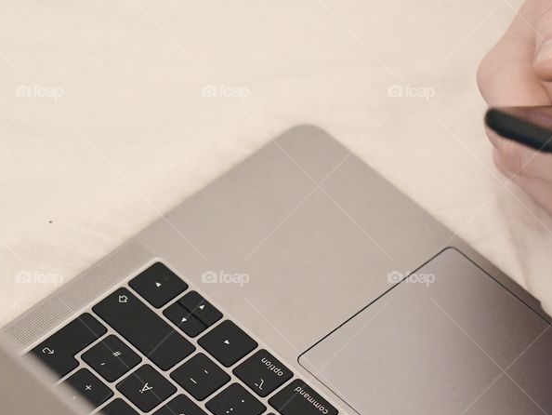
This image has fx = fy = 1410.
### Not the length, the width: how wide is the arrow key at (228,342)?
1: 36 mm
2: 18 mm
2

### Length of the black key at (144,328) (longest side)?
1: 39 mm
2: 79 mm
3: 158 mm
1

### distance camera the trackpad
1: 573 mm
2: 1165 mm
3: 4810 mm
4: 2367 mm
1

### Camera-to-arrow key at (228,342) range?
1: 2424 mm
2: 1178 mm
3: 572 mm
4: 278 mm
3

